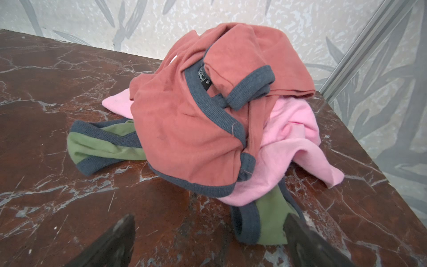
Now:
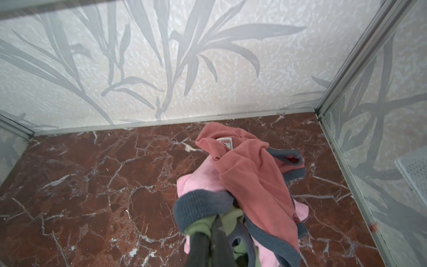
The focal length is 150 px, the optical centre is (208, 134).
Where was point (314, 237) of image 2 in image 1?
[351, 235]
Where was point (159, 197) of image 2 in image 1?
[58, 121]
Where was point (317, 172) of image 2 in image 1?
[335, 146]
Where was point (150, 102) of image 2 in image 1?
[109, 9]
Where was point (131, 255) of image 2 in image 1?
out of view
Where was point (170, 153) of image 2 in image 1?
[114, 77]
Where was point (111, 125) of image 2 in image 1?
[37, 34]
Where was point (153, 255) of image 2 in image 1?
out of view
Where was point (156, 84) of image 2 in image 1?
out of view
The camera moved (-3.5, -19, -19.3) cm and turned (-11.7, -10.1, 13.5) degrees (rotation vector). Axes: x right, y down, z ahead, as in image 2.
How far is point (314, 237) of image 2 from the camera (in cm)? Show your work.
In image 1: (351, 235)
Lens distortion: small, but non-square pixels can throw off triangulation
Depth by eye ≈ 34.8 cm
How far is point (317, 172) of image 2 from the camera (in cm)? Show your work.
In image 1: (335, 146)
Lens distortion: small
Corrected for the turn = (335, 146) rotated by (11.7, 10.1, -13.5) degrees = (389, 74)
Disparity in y = 74 - 172 = -98 px
Pixels from centre = 74 - 134 = -60 px
Depth = (focal length · move down - pixels from centre · move ahead) / disparity = (150 · (-19) - (-60) · (-19.3)) / (-98) = (-2850 - 1158) / (-98) = -4008 / (-98) = 40.9 cm
